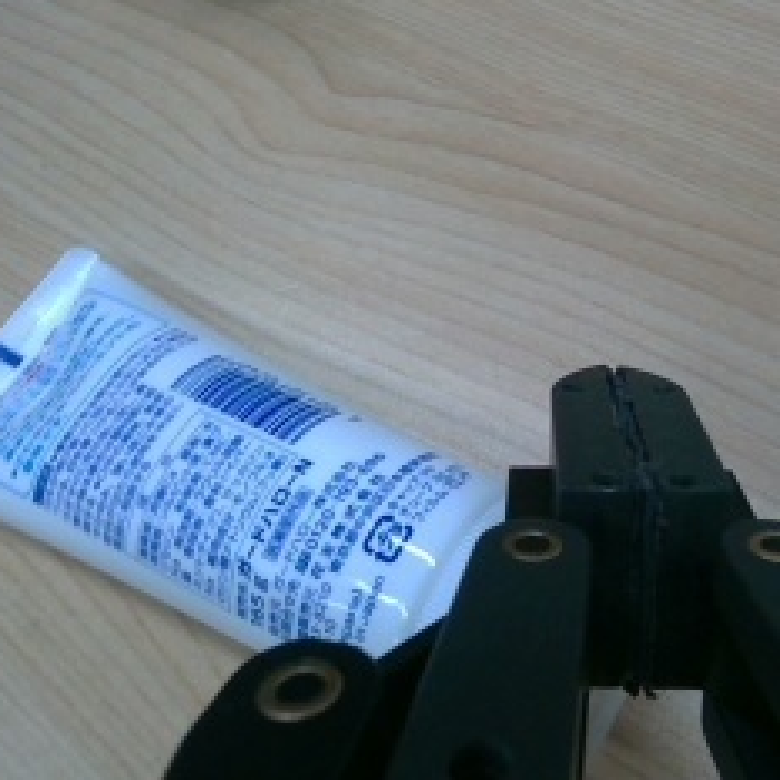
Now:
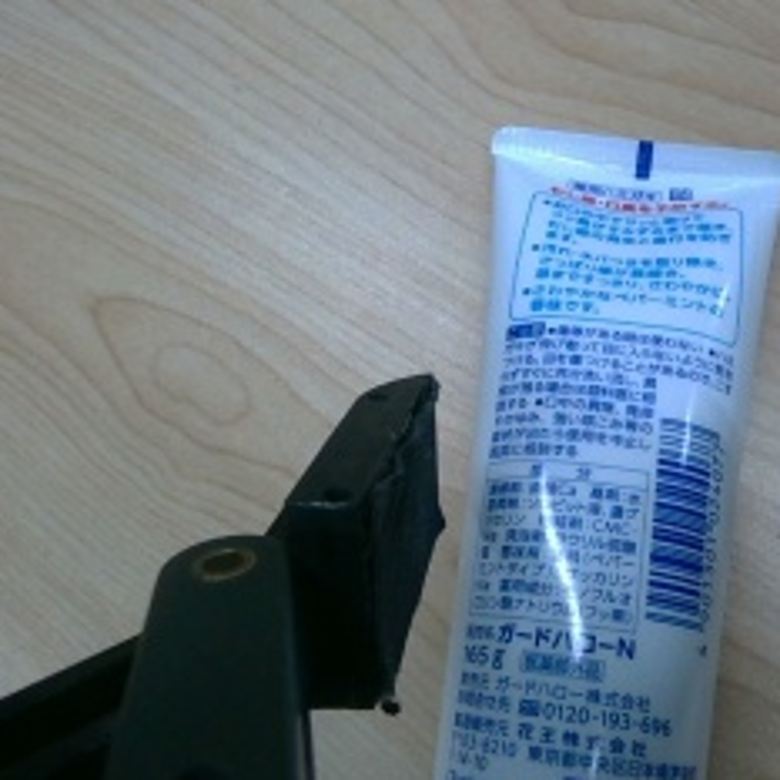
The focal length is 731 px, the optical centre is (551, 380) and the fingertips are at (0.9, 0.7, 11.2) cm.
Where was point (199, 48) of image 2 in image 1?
[18, 137]
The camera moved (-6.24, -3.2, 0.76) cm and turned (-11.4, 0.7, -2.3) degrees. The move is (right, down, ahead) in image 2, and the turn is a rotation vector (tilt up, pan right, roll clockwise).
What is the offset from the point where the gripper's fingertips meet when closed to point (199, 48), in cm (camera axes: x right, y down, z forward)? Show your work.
In image 1: (18, 137)
Lens distortion: small
Without the rotation = (18, 137) rotated by (11.4, -0.7, 2.3) degrees = (-34, -67)
Disparity in x = -34 - 199 = -233 px
Pixels from centre = -34 - 551 = -585 px
Depth = (focal length * move right - pixels from centre * move ahead) / disparity = (731 * (-6.24) - (-585) * 0.76) / (-233) = (-4561.44 - (-444.6)) / (-233) = -4116.84 / (-233) = 17.7 cm
Right of the camera = (x - centre x) * depth / focal length = (199 - 551) * 17.7 / 731 = -8.5 cm
Down from the camera = (y - centre y) * depth / focal length = (48 - 380) * 17.7 / 731 = -8.0 cm
From the fingertips = (right, down, depth) - fingertips = (-8.5, -8.0, 17.7) - (0.9, 0.7, 11.2) = (-9.4, -8.7, 6.5) cm
Between the fingers? no
